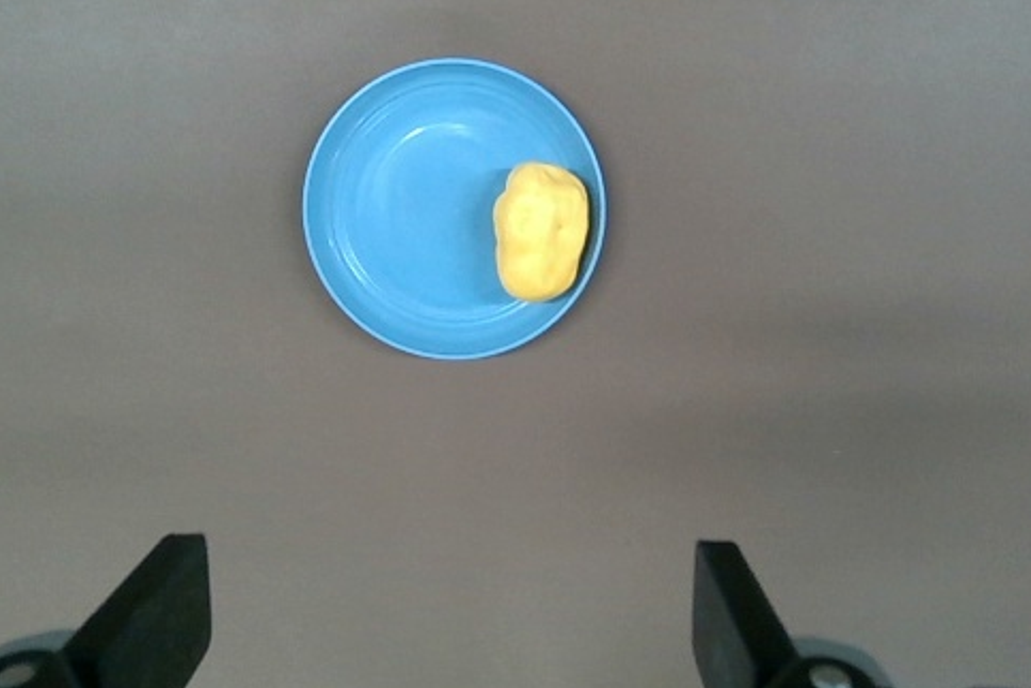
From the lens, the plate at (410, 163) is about 559 mm away.
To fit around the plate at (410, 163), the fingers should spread 201 mm.
